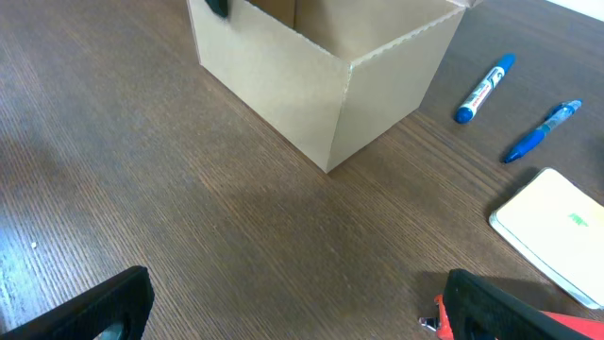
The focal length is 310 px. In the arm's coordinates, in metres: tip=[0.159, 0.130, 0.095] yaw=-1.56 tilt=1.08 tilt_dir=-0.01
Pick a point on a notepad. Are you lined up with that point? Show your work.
Notepad: pixel (548, 221)
Spot straight below the gripper: (289, 338)
Gap right in the picture ≈ 0.188 m
Gap up in the picture ≈ 0.077 m
Picture right, in the arm's axes = (cos(yaw), sin(yaw)) = (cos(-1.56), sin(-1.56)) = (0.011, -1.000)
Picture up, in the arm's axes = (-sin(yaw), cos(yaw)) = (1.000, 0.011)
Move = gap right × picture right + gap up × picture up = 0.188 × (0.011, -1.000) + 0.077 × (1.000, 0.011) = (0.079, -0.187) m
New position = tip + move = (0.159, 0.130) + (0.079, -0.187) = (0.238, -0.057) m
Length of the move = √(0.079² + (-0.187)²) = 0.203 m
Lined up (within 0.02 m)? 0.203 ≥ 0.02, so no
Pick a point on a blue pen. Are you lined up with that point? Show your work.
Blue pen: pixel (564, 110)
Spot straight below the gripper: (289, 338)
Gap right in the picture ≈ 0.270 m
Gap up in the picture ≈ 0.206 m
Picture right, in the arm's axes = (cos(yaw), sin(yaw)) = (cos(-1.56), sin(-1.56)) = (0.011, -1.000)
Picture up, in the arm's axes = (-sin(yaw), cos(yaw)) = (1.000, 0.011)
Move = gap right × picture right + gap up × picture up = 0.270 × (0.011, -1.000) + 0.206 × (1.000, 0.011) = (0.209, -0.268) m
New position = tip + move = (0.159, 0.130) + (0.209, -0.268) = (0.368, -0.138) m
Length of the move = √(0.209² + (-0.268)²) = 0.340 m
Lined up (within 0.02 m)? 0.340 ≥ 0.02, so no
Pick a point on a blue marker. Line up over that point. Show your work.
Blue marker: pixel (470, 107)
Spot straight below the gripper: (289, 338)
Gap right in the picture ≈ 0.167 m
Gap up in the picture ≈ 0.196 m
Picture right, in the arm's axes = (cos(yaw), sin(yaw)) = (cos(-1.56), sin(-1.56)) = (0.011, -1.000)
Picture up, in the arm's axes = (-sin(yaw), cos(yaw)) = (1.000, 0.011)
Move = gap right × picture right + gap up × picture up = 0.167 × (0.011, -1.000) + 0.196 × (1.000, 0.011) = (0.198, -0.165) m
New position = tip + move = (0.159, 0.130) + (0.198, -0.165) = (0.357, -0.035) m
Length of the move = √(0.198² + (-0.165)²) = 0.258 m
Already lined up (within 0.02 m)? 0.258 ≥ 0.02, so no
